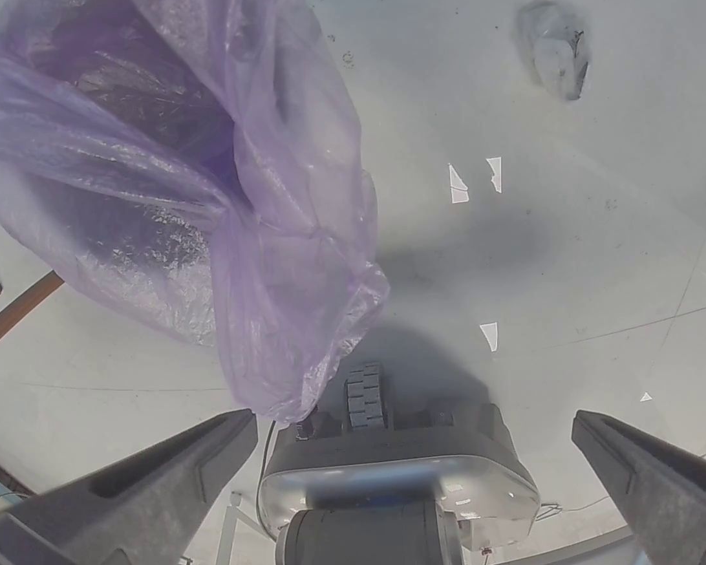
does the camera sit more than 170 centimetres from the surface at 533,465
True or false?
False.
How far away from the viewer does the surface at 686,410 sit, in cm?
71.7 centimetres.
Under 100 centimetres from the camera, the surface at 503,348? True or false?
True.
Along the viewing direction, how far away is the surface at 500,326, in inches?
21.1 inches.
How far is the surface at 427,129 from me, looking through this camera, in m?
0.368 metres.
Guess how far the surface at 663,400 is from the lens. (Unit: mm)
676 millimetres.
